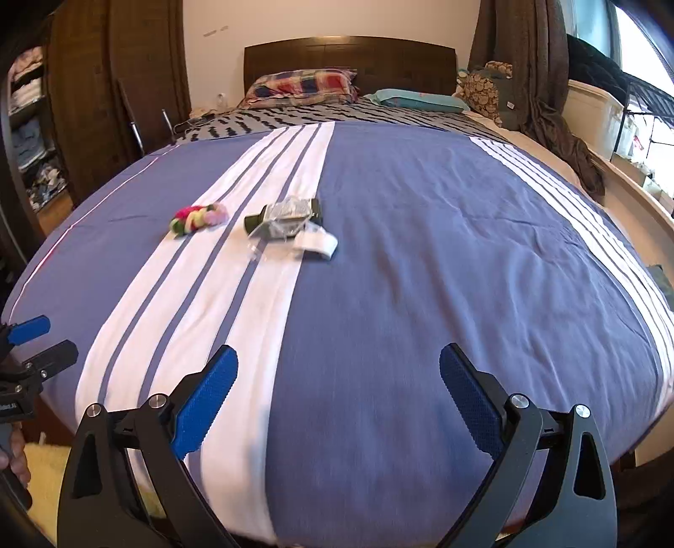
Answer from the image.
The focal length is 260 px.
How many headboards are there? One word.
One

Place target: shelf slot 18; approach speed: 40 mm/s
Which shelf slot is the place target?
Shelf slot 18

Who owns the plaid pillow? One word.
Unknown

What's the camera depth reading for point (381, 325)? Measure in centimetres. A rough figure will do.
I'd estimate 18 centimetres.

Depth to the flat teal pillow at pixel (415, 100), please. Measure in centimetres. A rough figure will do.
Estimated at 113 centimetres.

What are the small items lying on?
They are lying on a bed with a blue and white striped cover.

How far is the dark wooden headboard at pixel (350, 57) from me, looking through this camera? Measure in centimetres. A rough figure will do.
Depth: 127 centimetres.

